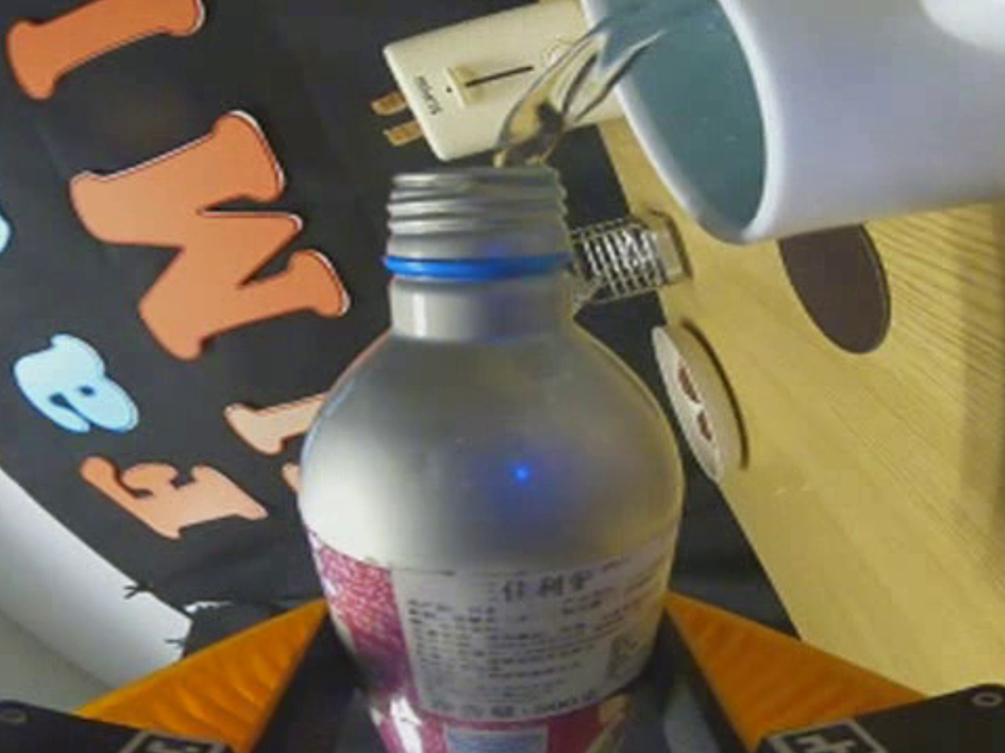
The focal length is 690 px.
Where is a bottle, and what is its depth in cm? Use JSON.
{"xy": [487, 464], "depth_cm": 9.4}
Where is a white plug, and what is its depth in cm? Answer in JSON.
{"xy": [468, 66], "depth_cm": 46.5}
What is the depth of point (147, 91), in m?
0.775
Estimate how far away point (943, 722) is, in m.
0.066
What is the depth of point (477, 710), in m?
0.107
